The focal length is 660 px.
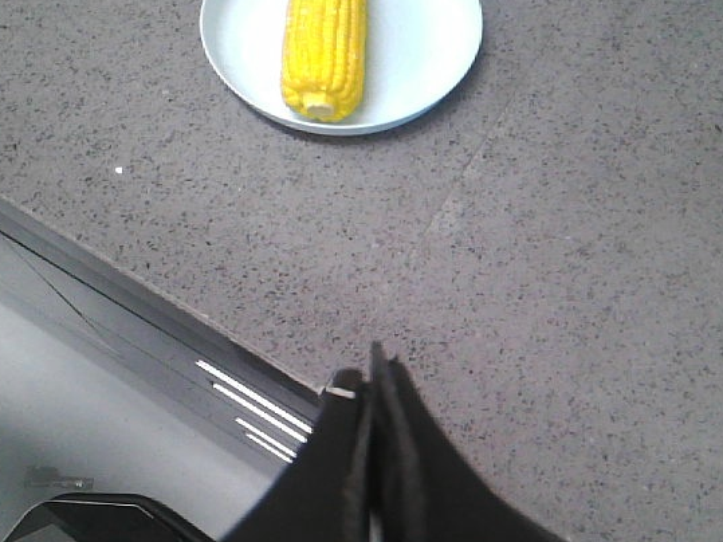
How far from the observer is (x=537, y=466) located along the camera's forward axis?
33.1 centimetres

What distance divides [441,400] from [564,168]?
165 millimetres

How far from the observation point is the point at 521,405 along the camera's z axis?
34.3cm

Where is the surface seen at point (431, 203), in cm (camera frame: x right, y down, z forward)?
(4.1, -4.0, 39.1)

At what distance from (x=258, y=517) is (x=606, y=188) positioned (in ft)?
1.21

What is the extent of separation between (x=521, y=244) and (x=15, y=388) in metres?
1.10

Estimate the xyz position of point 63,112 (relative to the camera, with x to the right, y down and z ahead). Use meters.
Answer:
(-0.186, -0.099, 0.411)

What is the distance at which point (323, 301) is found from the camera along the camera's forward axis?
1.192ft

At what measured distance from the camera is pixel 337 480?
0.08 m

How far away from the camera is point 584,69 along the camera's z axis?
437 mm

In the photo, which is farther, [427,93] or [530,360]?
[427,93]

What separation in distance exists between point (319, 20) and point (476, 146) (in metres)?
0.12

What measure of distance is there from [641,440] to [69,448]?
105.8cm

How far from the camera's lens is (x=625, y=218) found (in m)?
0.39

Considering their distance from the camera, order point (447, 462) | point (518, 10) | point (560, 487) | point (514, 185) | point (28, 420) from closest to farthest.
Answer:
point (447, 462), point (560, 487), point (514, 185), point (518, 10), point (28, 420)

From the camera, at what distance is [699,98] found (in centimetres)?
42.9

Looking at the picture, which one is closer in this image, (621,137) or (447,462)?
(447,462)

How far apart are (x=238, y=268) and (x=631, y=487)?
0.753ft

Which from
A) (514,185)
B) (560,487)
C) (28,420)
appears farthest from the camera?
(28,420)

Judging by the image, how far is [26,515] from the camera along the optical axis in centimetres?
109.9

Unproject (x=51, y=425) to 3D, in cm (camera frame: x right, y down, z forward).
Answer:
(-53.5, 26.6, 116.7)

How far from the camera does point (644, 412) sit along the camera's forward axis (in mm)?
343

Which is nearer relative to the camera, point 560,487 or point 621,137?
point 560,487
